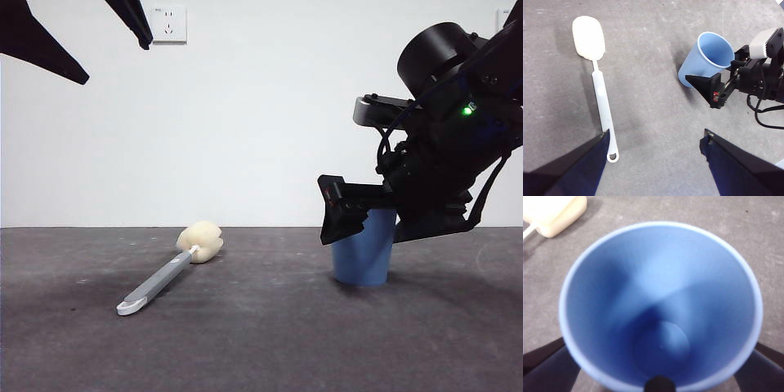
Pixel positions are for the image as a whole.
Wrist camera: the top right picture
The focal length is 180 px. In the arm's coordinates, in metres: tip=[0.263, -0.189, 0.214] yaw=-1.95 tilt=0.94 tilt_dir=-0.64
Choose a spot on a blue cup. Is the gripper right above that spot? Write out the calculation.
Blue cup: at (702, 61)
Spot straight below the gripper: (614, 177)
Error right in the image ~ 0.127 m
Error up in the image ~ 0.195 m
Image right, in the arm's axes = (cos(yaw), sin(yaw)) = (cos(-1.95), sin(-1.95)) = (-0.370, -0.929)
Image up, in the arm's axes = (-sin(yaw), cos(yaw)) = (0.929, -0.370)
Move = error right * image right + error up * image up = 0.127 * (-0.370, -0.929) + 0.195 * (0.929, -0.370) = (0.134, -0.190) m
Goal = tip + move = (0.263, -0.189) + (0.134, -0.190) = (0.397, -0.379) m
Length of the move = sqrt(0.134**2 + (-0.190)**2) = 0.232 m
Lined up (within 0.02 m)? 0.232 >= 0.02, so no
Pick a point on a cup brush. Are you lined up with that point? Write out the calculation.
Cup brush: at (603, 106)
Spot straight below the gripper: (614, 177)
Error right in the image ~ -0.037 m
Error up in the image ~ 0.112 m
Image right, in the arm's axes = (cos(yaw), sin(yaw)) = (cos(-1.95), sin(-1.95)) = (-0.370, -0.929)
Image up, in the arm's axes = (-sin(yaw), cos(yaw)) = (0.929, -0.370)
Move = error right * image right + error up * image up = -0.037 * (-0.370, -0.929) + 0.112 * (0.929, -0.370) = (0.118, -0.007) m
Goal = tip + move = (0.263, -0.189) + (0.118, -0.007) = (0.381, -0.196) m
Length of the move = sqrt(0.118**2 + (-0.007)**2) = 0.118 m
Lined up (within 0.02 m)? 0.118 >= 0.02, so no
